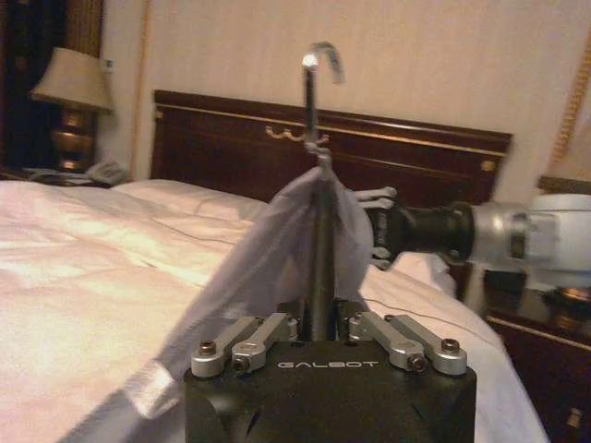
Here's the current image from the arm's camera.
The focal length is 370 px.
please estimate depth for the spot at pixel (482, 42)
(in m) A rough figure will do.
It's roughly 1.57 metres from the lens.

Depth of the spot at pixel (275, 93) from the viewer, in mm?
Its depth is about 1985 millimetres.

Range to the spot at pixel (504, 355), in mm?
The depth is 748 millimetres.

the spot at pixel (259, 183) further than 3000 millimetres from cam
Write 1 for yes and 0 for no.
0

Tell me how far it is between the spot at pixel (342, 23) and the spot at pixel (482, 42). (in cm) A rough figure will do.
Roughly 66 centimetres.

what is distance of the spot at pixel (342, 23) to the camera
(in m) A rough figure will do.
About 1.81 metres from the camera.

